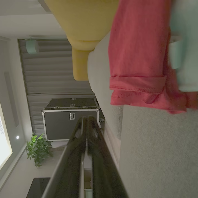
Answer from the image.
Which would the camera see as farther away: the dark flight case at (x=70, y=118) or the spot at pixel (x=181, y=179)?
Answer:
the dark flight case at (x=70, y=118)
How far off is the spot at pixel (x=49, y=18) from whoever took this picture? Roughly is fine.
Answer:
1.7 meters
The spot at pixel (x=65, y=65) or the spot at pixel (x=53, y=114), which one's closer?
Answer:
the spot at pixel (x=53, y=114)
